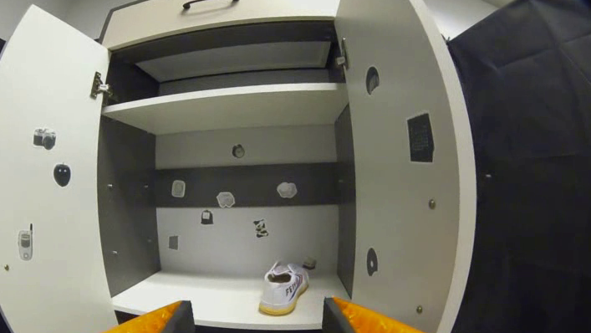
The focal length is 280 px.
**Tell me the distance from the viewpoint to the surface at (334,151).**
0.716m

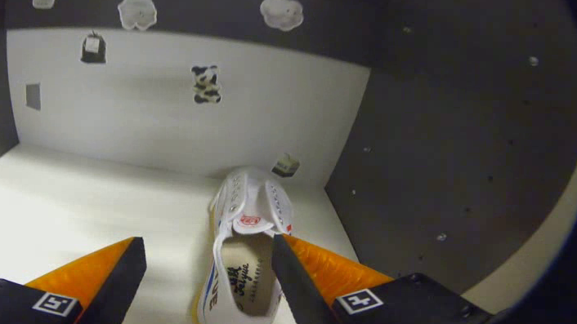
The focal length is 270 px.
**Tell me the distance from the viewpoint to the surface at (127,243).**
0.125m

